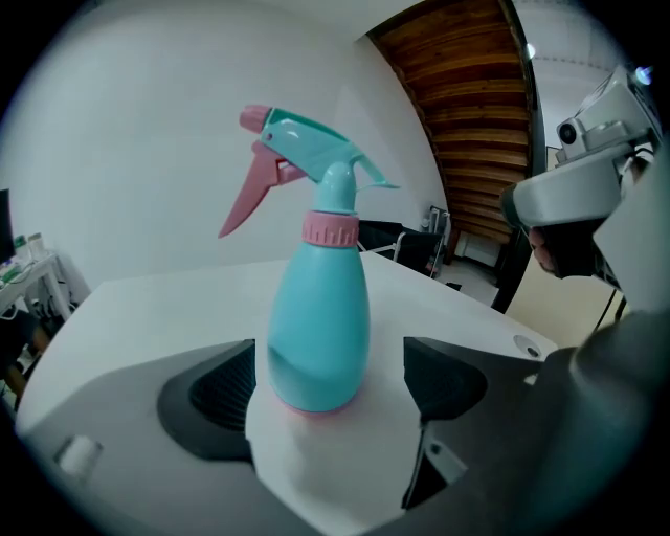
<question>I need to know if point (x=372, y=333) is closer than 40cm to the camera.
A) No
B) Yes</question>
<answer>B</answer>
<question>Range to point (x=447, y=197)?
A) 226.5cm
B) 425.6cm</question>
<answer>A</answer>
<question>depth of the teal spray bottle at (x=317, y=333)
A) 3.7cm
B) 2.0cm
C) 6.9cm</question>
<answer>C</answer>
<question>What's the range from the camera to point (x=421, y=297)?
A) 14.9cm
B) 56.5cm
C) 29.1cm</question>
<answer>C</answer>
